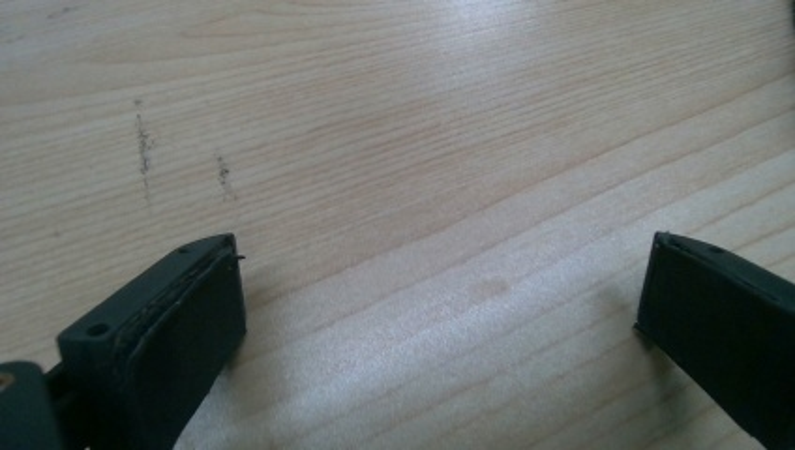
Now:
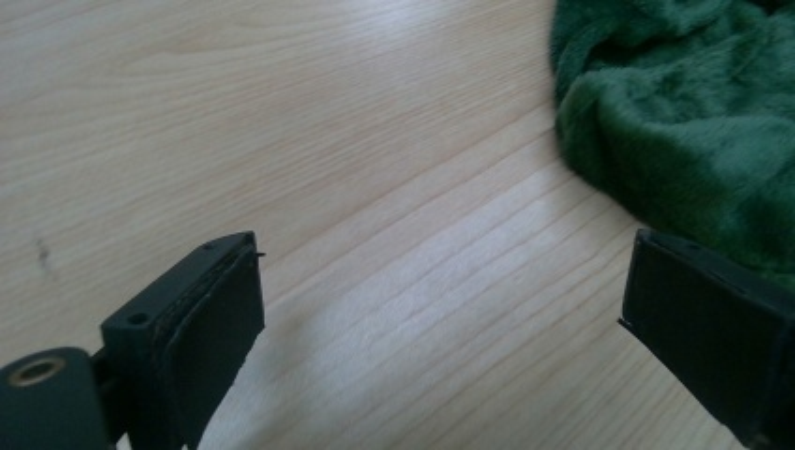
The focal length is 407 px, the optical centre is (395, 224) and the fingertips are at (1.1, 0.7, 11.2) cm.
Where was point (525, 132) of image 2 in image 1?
[769, 104]
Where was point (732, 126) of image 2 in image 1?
out of view
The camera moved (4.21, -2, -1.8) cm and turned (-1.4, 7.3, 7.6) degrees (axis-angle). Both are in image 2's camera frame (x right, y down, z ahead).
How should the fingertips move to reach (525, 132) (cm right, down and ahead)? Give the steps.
In image 1: (769, 104)
Lens distortion: small
Corrected for the turn = (769, 104) rotated by (1.4, -7.3, -7.6) degrees = (668, 64)
Shift in x = 668 − 525 = 143 px
Pixels from centre = 668 − 395 = 273 px
Depth = (focal length × move right − pixels from centre × move ahead) / shift = (407 × 4.21 − 273 × (-1.8)) / 143 = (1713.47 − (-491.4)) / 143 = 2204.87 / 143 = 15.4 cm
Right of the camera = (x − centre x) × depth / focal length = (525 − 395) × 15.4 / 407 = 4.9 cm
Down from the camera = (y − centre y) × depth / focal length = (132 − 224) × 15.4 / 407 = -3.5 cm
From the fingertips = (right, down, depth) − fingertips = (4.9, -3.5, 15.4) − (1.1, 0.7, 11.2) = (3.8, -4.2, 4.2) cm
If I closed now, would that point be between the fingertips? no
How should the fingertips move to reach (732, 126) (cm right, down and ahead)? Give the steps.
In image 1: out of view, so can't triangulate
Depth ≈ 12.2 cm
Right of the camera = (x − centre x) × depth / focal length = (732 − 395) × 12.2 / 407 = 10.1 cm
Down from the camera = (y − centre y) × depth / focal length = (126 − 224) × 12.2 / 407 = -2.9 cm
From the fingertips = (right, down, depth) − fingertips = (10.1, -2.9, 12.2) − (1.1, 0.7, 11.2) = (9.0, -3.6, 1.0) cm
If I closed now, would that point be between the fingertips? no
